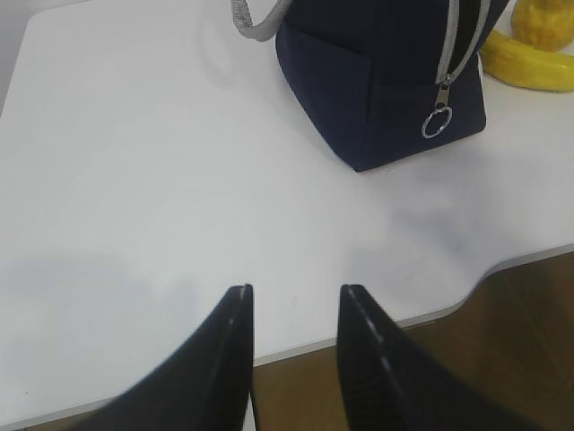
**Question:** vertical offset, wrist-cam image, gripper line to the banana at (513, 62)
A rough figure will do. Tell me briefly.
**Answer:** 4 centimetres up in the wrist view.

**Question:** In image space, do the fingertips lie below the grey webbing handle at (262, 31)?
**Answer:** Yes.

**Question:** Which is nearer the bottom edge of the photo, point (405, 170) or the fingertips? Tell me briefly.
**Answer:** The fingertips are closer to the bottom edge than point (405, 170).

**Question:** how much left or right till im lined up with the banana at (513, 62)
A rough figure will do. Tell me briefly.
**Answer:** For the banana at (513, 62): 22 centimetres to the right.

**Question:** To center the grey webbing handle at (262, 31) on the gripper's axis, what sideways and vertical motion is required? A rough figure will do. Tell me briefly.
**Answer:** 3 centimetres to the left and 7 centimetres up, roughly.

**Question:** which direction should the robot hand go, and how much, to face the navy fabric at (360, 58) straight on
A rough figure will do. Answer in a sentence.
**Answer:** Move 5 centimetres to the right and 5 centimetres up.

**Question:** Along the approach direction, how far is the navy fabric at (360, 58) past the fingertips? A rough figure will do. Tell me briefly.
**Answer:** Approximately 26 centimetres.

